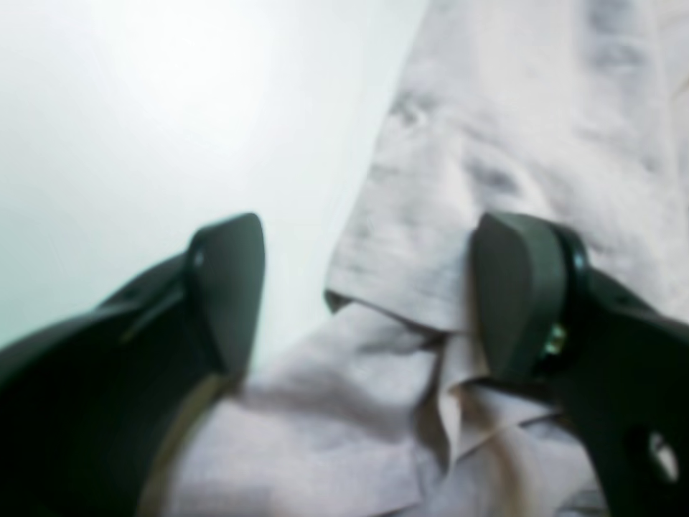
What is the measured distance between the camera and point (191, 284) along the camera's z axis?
0.079 metres

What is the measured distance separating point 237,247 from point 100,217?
1.69 inches

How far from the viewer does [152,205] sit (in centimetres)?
11.0

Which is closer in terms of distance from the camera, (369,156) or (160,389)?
(160,389)

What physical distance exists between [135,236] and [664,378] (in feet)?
0.397

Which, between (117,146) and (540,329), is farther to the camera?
(117,146)

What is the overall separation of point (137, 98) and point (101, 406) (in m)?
0.082

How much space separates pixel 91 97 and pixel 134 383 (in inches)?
3.10

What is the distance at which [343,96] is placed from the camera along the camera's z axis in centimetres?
12.8

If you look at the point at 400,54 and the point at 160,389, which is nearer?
the point at 160,389

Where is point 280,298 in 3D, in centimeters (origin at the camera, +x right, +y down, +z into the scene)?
(-1.9, 1.2, 12.1)

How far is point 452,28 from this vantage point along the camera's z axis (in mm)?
144

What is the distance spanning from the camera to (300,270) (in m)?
0.123

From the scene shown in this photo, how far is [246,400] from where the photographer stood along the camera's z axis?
10.4 cm

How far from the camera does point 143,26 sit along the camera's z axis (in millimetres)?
110

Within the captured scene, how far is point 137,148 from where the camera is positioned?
0.109 meters

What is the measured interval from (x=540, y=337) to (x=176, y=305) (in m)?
0.072

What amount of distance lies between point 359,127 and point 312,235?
0.039 meters

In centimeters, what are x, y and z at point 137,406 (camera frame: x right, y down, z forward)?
(-3.6, 2.6, 7.1)

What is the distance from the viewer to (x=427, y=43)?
141 millimetres

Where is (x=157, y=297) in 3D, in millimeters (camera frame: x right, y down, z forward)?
(-34, 7, 74)
